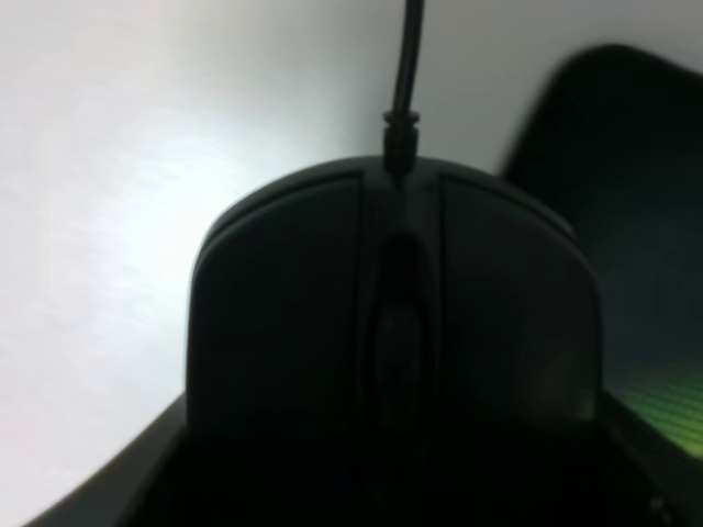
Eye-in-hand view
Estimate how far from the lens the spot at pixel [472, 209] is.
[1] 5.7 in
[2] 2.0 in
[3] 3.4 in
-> 3
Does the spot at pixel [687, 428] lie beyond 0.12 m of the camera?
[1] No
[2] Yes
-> 2
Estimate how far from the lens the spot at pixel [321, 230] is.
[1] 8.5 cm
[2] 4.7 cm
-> 1
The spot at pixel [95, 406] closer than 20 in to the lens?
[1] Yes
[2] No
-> 1
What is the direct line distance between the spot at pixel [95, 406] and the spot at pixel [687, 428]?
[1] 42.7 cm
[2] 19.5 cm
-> 2
